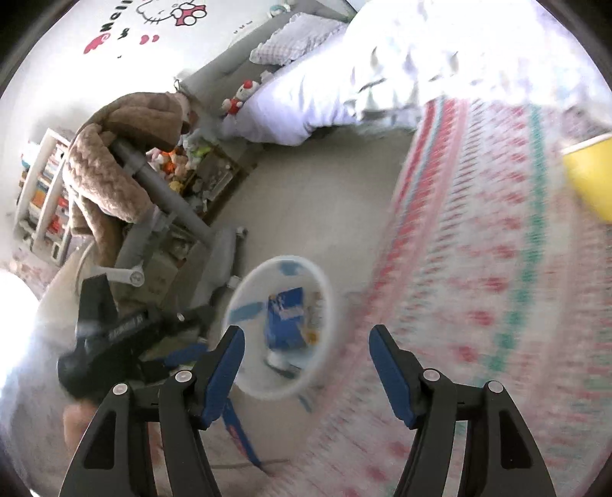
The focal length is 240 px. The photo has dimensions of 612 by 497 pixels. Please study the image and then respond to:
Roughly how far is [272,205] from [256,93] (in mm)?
562

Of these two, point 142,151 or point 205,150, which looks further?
point 205,150

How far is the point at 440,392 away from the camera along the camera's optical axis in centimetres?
6.0

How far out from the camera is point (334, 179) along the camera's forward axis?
0.818m

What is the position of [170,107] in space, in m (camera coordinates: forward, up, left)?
(0.598, 0.591, 0.499)

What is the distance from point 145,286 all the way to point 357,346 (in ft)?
5.309

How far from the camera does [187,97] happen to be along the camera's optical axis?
1080 millimetres

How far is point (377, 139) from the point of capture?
0.761 m

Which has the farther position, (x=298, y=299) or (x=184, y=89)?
(x=184, y=89)

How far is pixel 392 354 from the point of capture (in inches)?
3.30

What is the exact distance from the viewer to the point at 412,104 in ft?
0.840

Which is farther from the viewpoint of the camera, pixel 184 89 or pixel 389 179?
pixel 184 89

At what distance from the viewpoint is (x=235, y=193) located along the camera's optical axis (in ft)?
4.772

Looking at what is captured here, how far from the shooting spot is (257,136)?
1021 millimetres

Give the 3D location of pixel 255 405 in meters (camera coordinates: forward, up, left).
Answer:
(0.593, -0.396, 0.151)

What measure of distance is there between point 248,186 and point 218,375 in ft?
4.700

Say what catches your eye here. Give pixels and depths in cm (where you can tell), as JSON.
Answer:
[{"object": "brown fleece coat", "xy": [97, 167]}, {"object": "blue carton", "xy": [287, 321], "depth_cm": 32.1}]

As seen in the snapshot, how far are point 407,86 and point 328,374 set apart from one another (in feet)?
1.221
